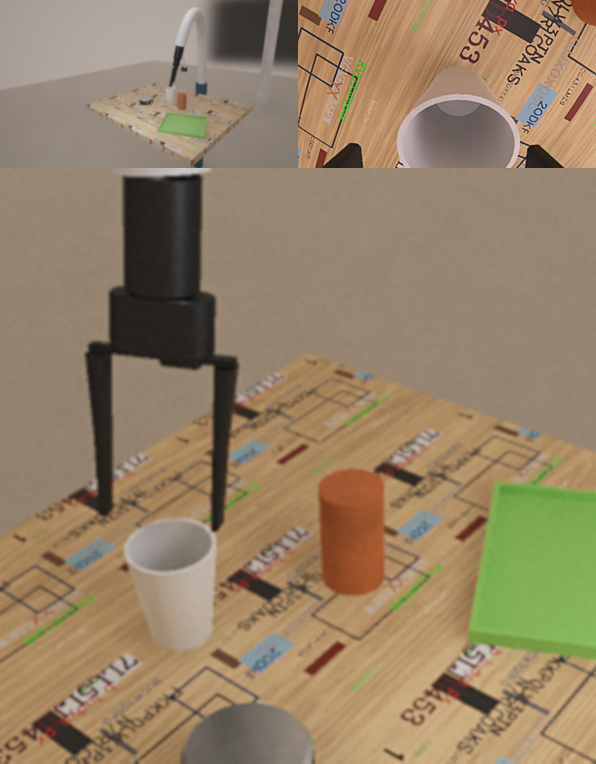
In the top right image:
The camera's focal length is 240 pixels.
Q: How much is the distance from pixel (389, 105) to the cup at (458, 134) (mm)? Just the number.
A: 69
Q: How much further away from here is pixel (360, 121) than the cup at (458, 134) (mm)? Just the number.
A: 35
Q: From the camera, how far is pixel (389, 105) (mm)? Just the number.
A: 210
Q: If I'm looking through this camera, how far away is pixel (448, 33) (mm)? Just the number.
A: 185
Q: Say whether pixel (503, 33) sits closer to the lens than pixel (386, 117) does.
A: Yes
